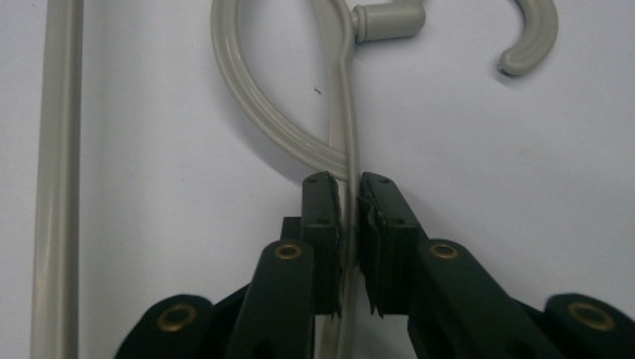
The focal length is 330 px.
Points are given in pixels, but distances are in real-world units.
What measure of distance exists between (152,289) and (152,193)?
0.03 m

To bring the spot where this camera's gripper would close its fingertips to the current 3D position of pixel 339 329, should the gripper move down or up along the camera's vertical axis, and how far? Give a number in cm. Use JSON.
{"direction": "down", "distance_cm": 3.1}

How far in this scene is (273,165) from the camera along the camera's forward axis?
11.1cm

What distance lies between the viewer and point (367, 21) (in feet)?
0.36

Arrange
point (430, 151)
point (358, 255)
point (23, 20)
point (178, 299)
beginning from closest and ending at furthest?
point (178, 299) → point (358, 255) → point (430, 151) → point (23, 20)

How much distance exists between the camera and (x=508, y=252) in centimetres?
10.6

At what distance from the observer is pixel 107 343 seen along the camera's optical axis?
0.321 ft

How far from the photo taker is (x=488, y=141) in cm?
11.7

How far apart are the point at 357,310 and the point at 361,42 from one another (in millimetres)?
97

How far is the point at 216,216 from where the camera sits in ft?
0.37

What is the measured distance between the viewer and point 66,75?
9.9 centimetres

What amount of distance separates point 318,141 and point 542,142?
0.274 feet

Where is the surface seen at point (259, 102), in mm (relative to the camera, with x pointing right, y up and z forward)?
(-17, 24, 99)

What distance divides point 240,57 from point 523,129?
0.10 meters

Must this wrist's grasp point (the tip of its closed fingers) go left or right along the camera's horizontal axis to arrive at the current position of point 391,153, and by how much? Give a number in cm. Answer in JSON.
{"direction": "right", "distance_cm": 1.8}

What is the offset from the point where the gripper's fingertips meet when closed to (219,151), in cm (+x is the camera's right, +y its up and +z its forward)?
(-4.4, 1.9, 0.6)

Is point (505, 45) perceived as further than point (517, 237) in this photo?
Yes

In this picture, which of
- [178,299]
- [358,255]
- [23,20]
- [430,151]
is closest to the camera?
[178,299]

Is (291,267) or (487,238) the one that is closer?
(291,267)

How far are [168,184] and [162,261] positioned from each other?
0.03m

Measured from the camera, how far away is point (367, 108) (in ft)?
0.40

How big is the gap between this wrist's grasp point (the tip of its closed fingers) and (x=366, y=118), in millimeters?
32

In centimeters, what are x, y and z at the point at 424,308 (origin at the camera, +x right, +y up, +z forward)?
(2.3, -2.8, 7.0)

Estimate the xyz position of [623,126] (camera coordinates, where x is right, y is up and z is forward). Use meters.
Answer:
(0.112, 0.020, 0.118)

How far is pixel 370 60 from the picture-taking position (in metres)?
0.13

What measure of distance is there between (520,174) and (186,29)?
14.2 centimetres

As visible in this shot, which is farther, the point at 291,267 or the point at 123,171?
the point at 123,171
